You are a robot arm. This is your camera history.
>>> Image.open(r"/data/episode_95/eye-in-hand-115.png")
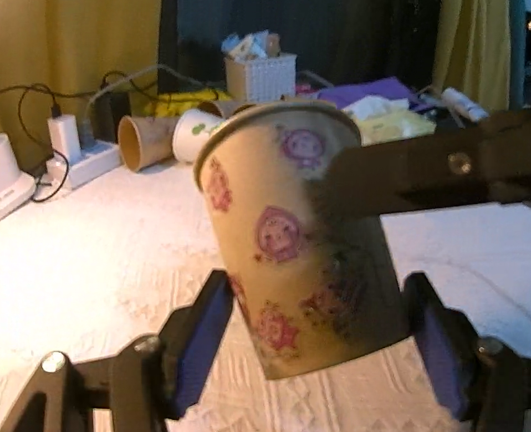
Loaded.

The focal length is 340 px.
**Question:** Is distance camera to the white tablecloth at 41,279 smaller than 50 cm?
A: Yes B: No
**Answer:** A: Yes

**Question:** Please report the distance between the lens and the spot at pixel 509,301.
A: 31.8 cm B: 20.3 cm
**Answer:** B: 20.3 cm

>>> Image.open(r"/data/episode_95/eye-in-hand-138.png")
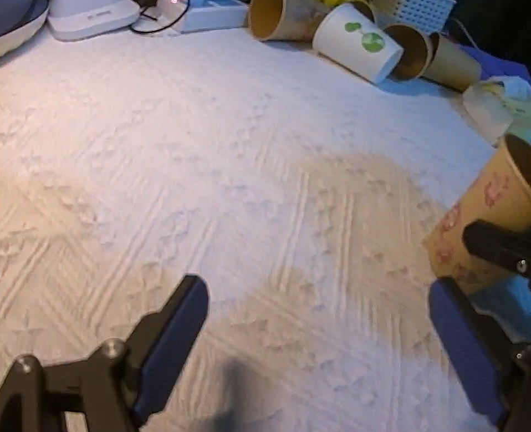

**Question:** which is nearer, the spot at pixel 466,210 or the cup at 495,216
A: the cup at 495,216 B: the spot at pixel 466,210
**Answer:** A: the cup at 495,216

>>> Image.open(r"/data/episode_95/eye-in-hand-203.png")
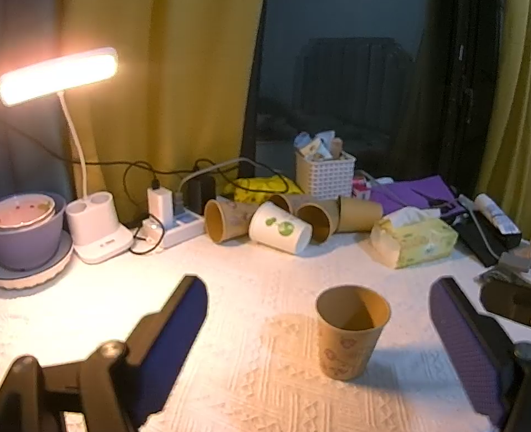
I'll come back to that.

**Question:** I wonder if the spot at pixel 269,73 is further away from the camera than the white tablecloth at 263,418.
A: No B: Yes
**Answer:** B: Yes

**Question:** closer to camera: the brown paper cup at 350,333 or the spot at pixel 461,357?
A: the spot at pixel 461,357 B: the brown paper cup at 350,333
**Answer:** A: the spot at pixel 461,357

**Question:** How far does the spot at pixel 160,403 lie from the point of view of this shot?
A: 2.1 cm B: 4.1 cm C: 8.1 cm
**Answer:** C: 8.1 cm

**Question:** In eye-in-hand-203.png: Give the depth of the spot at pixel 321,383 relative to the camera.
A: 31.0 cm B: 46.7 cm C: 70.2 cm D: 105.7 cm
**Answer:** A: 31.0 cm

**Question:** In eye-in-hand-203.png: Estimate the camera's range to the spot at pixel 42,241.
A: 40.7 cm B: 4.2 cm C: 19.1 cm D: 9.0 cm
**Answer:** A: 40.7 cm

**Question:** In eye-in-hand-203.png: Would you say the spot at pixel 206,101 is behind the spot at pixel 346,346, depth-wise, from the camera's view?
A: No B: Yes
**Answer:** B: Yes

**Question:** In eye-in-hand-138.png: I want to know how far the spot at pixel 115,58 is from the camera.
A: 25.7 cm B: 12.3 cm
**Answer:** A: 25.7 cm

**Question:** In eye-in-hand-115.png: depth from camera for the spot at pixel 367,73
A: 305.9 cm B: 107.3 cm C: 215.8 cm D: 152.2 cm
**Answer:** B: 107.3 cm

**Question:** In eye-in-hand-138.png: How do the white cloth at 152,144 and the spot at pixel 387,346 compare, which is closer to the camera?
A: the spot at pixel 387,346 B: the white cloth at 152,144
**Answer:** A: the spot at pixel 387,346

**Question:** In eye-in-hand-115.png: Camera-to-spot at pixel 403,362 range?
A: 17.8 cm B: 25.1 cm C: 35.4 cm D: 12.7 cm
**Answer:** A: 17.8 cm

